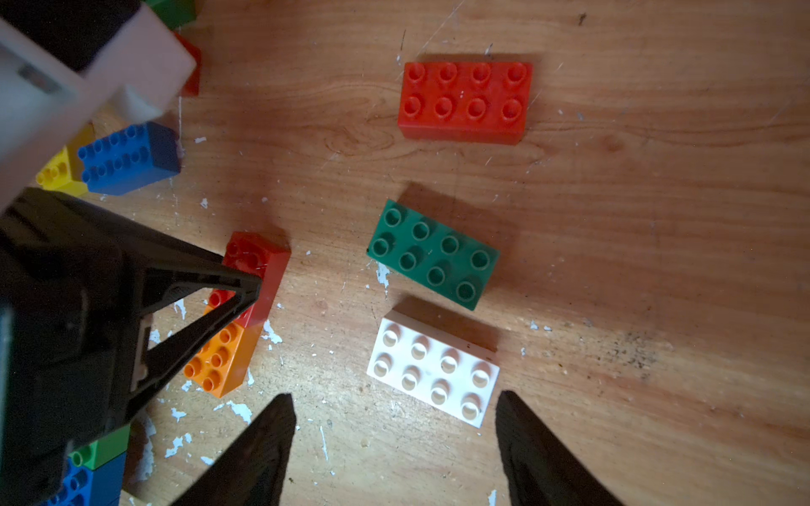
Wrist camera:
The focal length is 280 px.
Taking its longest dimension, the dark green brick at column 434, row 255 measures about 0.063 metres.
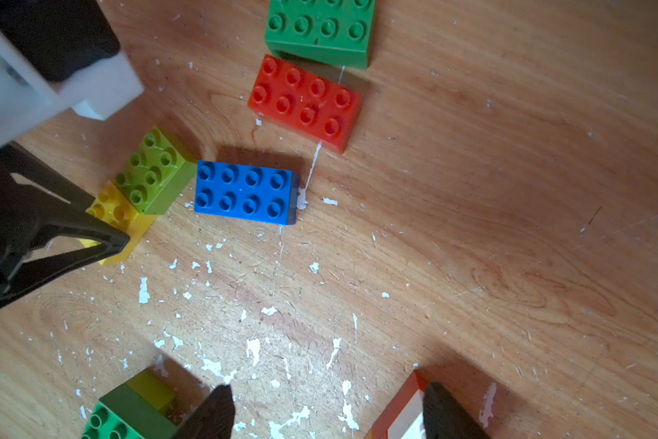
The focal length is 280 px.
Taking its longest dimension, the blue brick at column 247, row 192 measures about 0.068 metres.
